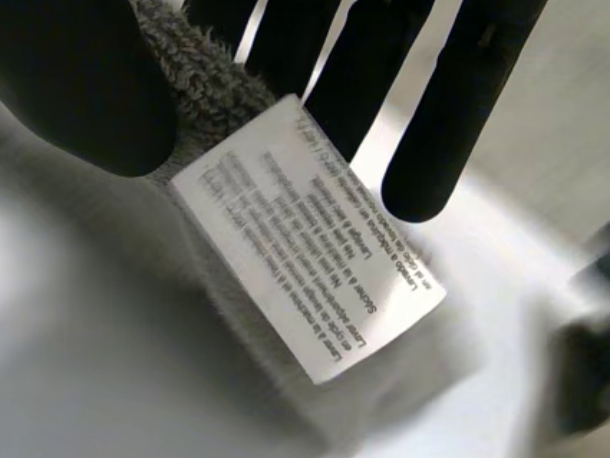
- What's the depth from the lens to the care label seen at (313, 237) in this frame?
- Roughly 10.8 cm from the viewpoint.
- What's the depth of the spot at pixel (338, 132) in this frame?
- Roughly 13.5 cm from the viewpoint.
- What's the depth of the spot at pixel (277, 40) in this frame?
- Roughly 13.0 cm from the viewpoint.
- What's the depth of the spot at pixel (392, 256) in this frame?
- Roughly 11.0 cm from the viewpoint.
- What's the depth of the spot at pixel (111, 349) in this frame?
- Roughly 17.3 cm from the viewpoint.
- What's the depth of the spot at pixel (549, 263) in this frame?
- Roughly 53.4 cm from the viewpoint.
